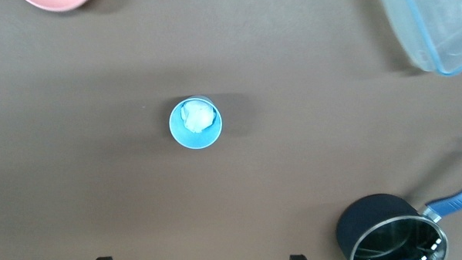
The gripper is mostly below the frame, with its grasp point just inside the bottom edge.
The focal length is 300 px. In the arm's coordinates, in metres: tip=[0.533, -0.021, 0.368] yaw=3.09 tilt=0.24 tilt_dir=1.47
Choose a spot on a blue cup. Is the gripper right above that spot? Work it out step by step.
Blue cup: at (195, 141)
Where the gripper would land: (215, 114)
Offset right in the picture: about -0.034 m
Offset up in the picture: about -0.043 m
Picture right, in the arm's axes = (cos(yaw), sin(yaw)) = (cos(3.09), sin(3.09)) = (-0.999, 0.052)
Picture up, in the arm's axes = (-sin(yaw), cos(yaw)) = (-0.052, -0.999)
Move = offset right * picture right + offset up * picture up = -0.034 * (-0.999, 0.052) + (-0.043) * (-0.052, -0.999) = (0.036, 0.041) m
Goal = tip + move = (0.533, -0.021) + (0.036, 0.041) = (0.569, 0.020) m
Distance to move = sqrt(0.036^2 + 0.041^2) = 0.055 m
Lined up (within 0.02 m)? 0.055 >= 0.02, so no
